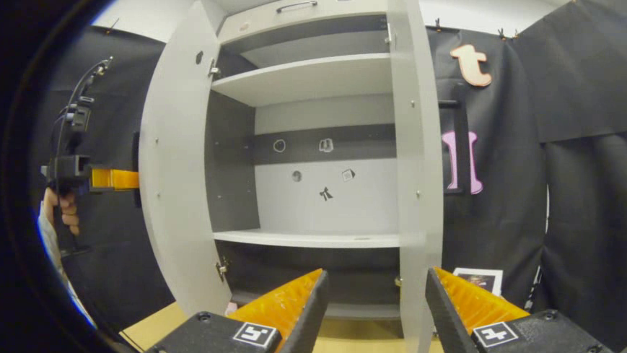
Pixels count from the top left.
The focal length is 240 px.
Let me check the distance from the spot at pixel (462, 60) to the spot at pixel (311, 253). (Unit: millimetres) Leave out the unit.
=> 1176
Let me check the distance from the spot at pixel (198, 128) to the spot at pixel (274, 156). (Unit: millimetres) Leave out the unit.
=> 329
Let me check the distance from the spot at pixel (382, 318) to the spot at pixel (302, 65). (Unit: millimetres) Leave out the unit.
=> 714
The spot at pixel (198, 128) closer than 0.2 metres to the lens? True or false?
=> False
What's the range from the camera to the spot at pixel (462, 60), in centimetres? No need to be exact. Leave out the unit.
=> 82
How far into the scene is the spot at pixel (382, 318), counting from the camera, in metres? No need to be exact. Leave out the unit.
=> 0.48
